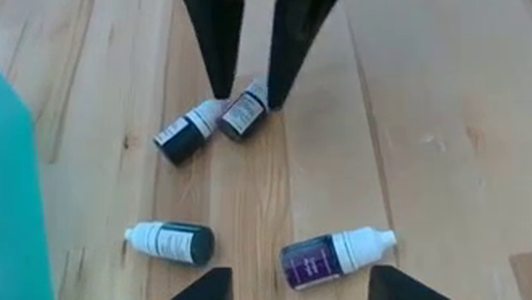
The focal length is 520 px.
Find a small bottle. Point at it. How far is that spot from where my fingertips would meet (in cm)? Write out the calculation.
Where the fingertips would meet: pixel (304, 293), depth ≈ 11.0 cm
Small bottle: pixel (323, 258), depth ≈ 21.8 cm
Forward = object depth - fingertip depth = 21.8 - 11.0 = 10.8 cm
Right of the fingertips ≈ 1.8 cm
Down from the fingertips ≈ 0.5 cm
Straight-line distance = √(forward² + right² + down²) = √(10.8² + 1.8² + 0.5²) = 11.0 cm
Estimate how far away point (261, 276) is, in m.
0.242
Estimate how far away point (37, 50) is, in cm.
42.4
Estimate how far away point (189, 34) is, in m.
0.362
